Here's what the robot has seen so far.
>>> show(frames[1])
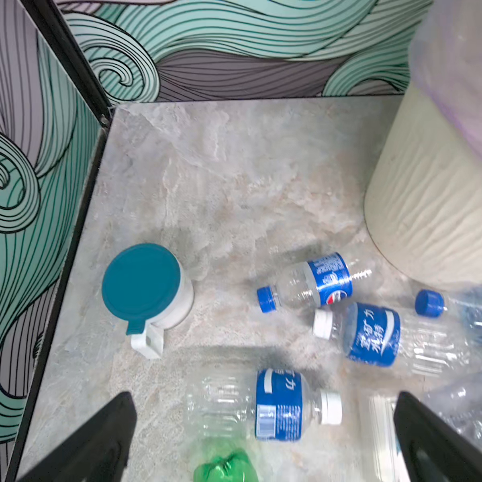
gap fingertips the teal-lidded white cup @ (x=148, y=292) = 23.7 cm
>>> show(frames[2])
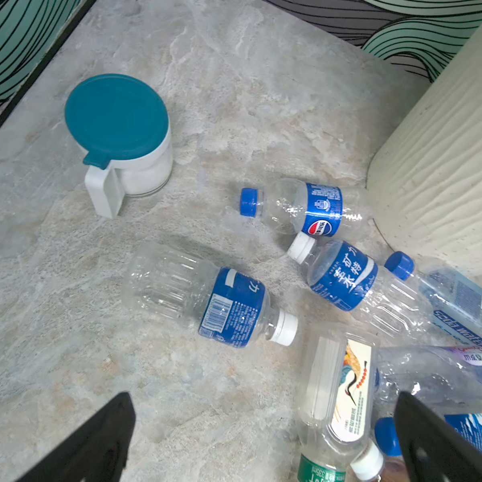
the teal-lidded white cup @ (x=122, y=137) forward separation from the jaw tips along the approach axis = 19.6 cm
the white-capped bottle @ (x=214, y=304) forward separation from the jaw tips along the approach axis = 12.6 cm
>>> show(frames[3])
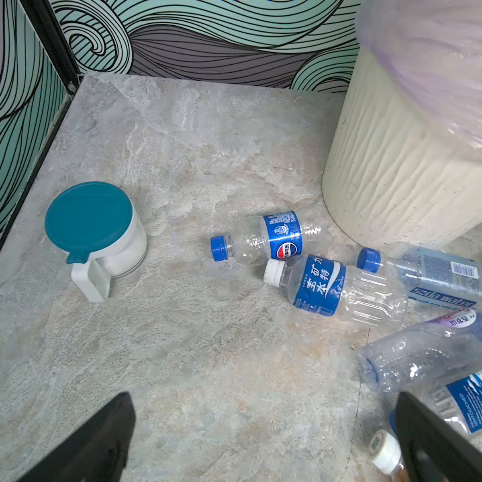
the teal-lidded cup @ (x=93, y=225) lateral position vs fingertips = 17.7 cm left
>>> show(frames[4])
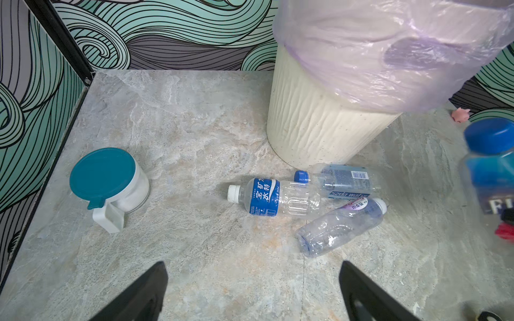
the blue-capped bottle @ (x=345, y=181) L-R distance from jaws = 17.7 cm right
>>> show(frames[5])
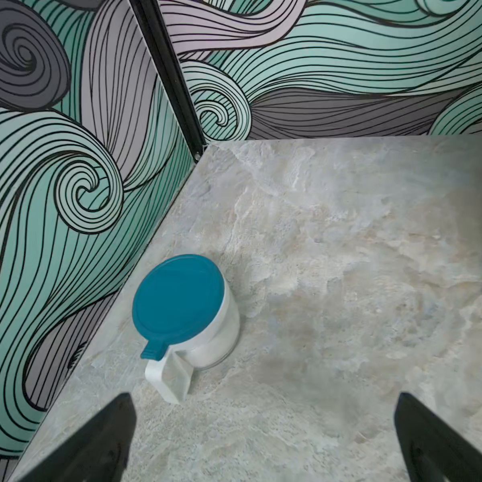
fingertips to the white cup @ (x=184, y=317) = 15.1 cm
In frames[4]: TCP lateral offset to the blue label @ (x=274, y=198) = 3.7 cm right
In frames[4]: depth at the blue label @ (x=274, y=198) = 29.9 cm
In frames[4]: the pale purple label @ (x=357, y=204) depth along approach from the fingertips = 19.7 cm
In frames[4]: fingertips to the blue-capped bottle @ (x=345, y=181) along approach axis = 22.8 cm
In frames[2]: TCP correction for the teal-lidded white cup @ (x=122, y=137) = 12.2 cm left; 6.2 cm up
